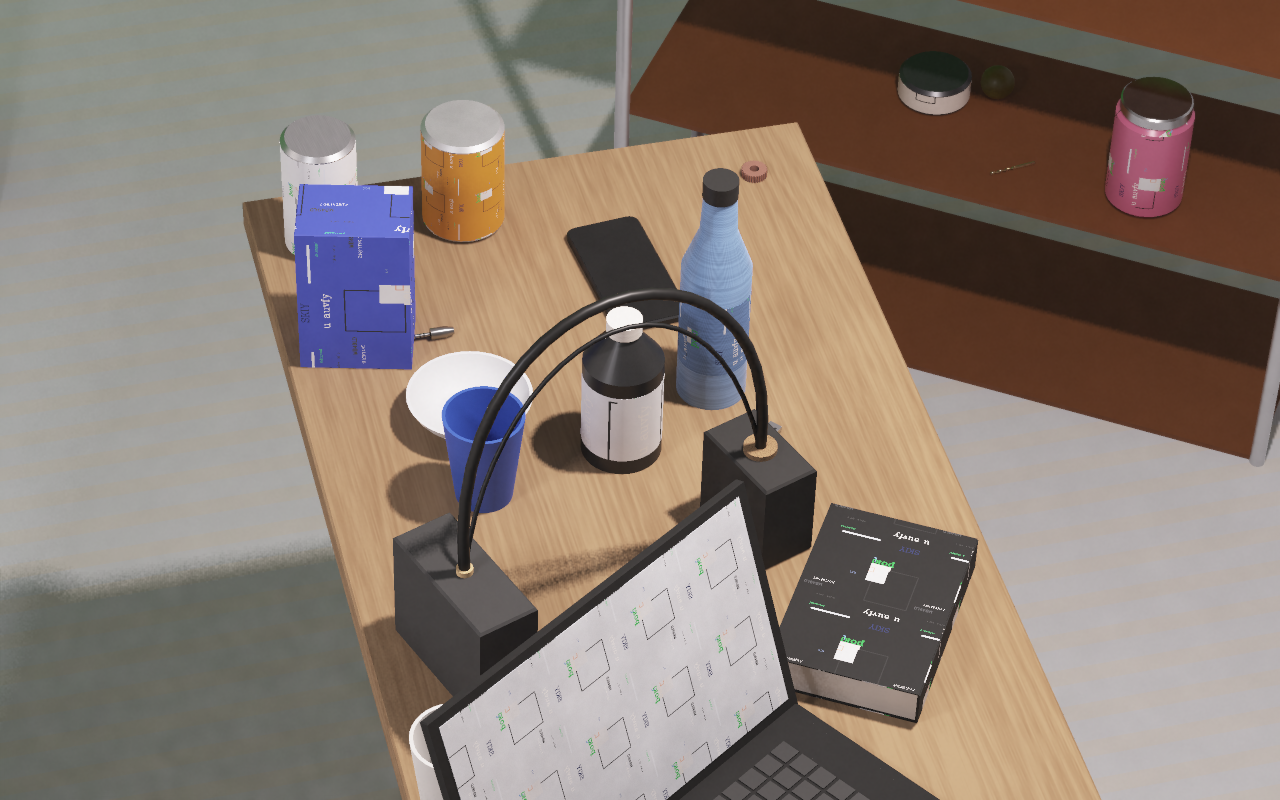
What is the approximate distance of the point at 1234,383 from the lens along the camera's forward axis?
4.539 m

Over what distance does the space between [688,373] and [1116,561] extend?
121.8 cm

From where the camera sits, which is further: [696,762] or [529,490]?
[529,490]

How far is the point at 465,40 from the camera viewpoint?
16.394 feet

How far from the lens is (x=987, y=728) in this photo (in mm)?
2996

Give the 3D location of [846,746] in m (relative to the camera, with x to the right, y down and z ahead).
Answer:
(0.160, 0.269, 2.963)

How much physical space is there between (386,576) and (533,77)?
6.322 feet

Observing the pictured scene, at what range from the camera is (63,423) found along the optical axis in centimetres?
445.1

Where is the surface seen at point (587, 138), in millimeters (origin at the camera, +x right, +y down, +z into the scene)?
(-67, -333, 4855)

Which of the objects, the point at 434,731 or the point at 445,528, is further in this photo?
the point at 445,528

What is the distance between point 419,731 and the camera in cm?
286.5

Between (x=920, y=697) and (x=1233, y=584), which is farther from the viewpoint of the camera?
(x=1233, y=584)

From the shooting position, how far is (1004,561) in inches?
170.20

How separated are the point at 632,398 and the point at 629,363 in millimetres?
31

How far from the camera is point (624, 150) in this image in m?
3.505

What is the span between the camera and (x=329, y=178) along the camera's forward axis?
331.0cm

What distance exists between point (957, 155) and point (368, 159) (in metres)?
0.820

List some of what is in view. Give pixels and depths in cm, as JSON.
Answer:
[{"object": "plug", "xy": [437, 332], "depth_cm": 330.5}, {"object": "book", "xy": [875, 611], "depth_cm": 304.1}]
